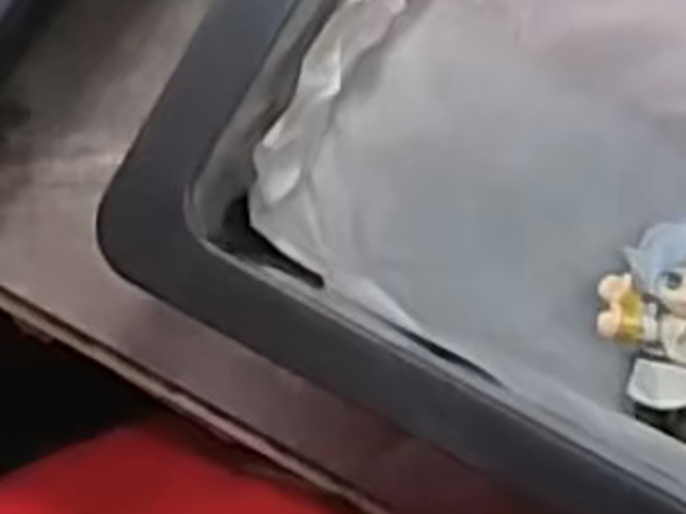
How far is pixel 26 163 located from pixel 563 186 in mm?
156

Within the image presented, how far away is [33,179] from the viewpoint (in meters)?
0.429

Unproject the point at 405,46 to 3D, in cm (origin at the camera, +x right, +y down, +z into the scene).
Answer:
(1.8, -6.1, 41.5)

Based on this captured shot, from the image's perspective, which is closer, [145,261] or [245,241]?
[145,261]

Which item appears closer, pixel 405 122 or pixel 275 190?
pixel 275 190

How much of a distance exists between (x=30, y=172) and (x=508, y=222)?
140 mm

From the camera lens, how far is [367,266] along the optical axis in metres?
0.411

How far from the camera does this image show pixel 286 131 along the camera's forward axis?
0.363 meters

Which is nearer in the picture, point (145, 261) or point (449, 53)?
point (145, 261)

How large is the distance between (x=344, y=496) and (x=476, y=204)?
9.4cm

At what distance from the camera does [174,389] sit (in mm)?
428

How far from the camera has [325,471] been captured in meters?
0.421

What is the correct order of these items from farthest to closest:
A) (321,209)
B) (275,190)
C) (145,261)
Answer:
(321,209) > (275,190) > (145,261)

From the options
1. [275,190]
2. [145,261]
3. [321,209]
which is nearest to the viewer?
[145,261]

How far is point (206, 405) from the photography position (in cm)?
42.6

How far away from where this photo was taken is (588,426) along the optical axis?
0.379m

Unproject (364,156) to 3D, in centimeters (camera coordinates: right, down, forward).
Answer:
(0.6, -2.9, 41.4)

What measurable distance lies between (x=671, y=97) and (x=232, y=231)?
13.1 centimetres

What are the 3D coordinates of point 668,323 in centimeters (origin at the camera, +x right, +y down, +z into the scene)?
(8.8, 1.8, 38.8)

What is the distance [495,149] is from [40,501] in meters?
0.203

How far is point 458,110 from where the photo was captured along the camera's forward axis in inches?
16.29

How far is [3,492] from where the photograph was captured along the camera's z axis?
0.509 meters
